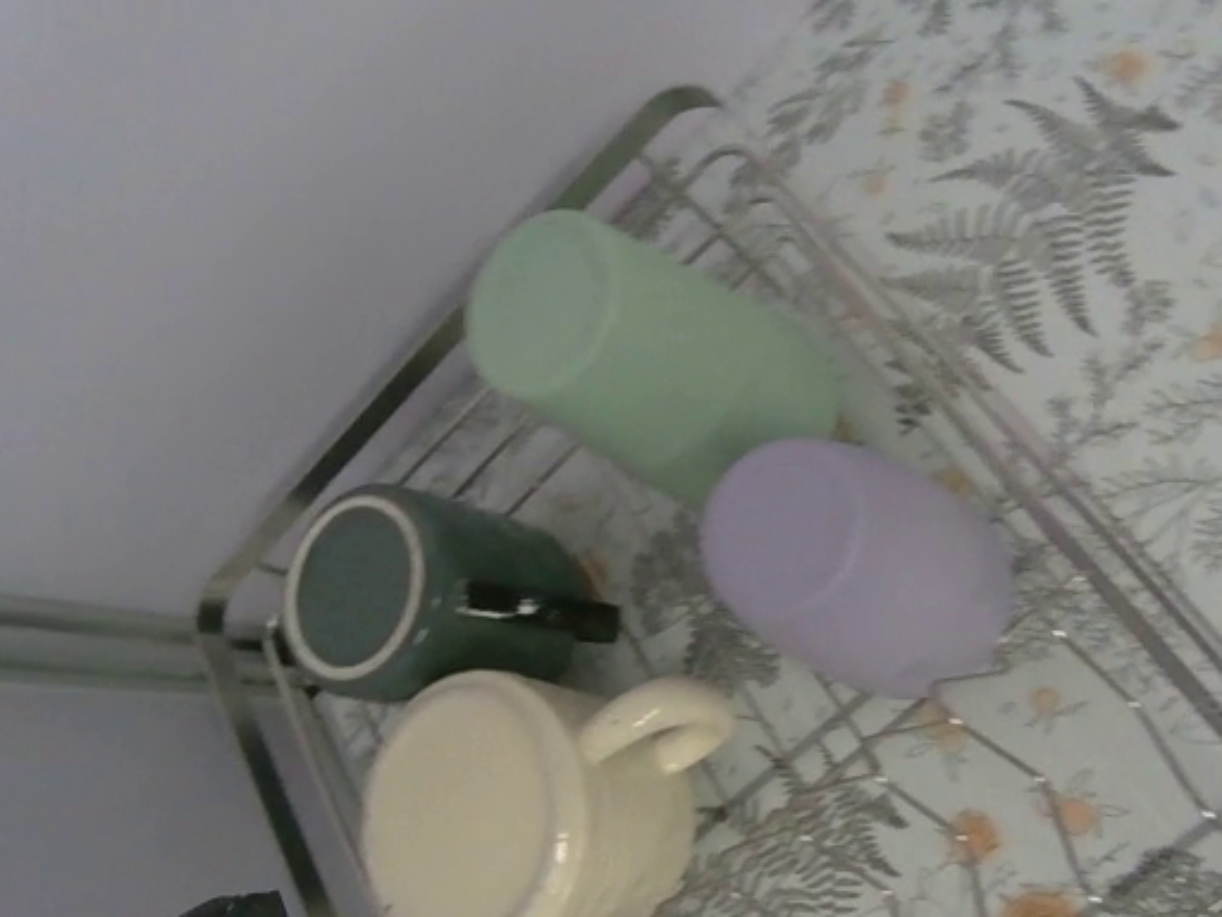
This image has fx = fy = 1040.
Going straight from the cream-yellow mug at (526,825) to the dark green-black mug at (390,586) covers 10.8 cm.
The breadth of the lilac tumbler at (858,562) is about 6.6 cm.
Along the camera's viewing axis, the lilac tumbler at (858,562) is 28.2 cm out.
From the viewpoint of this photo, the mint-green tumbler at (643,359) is 31.7 cm away.
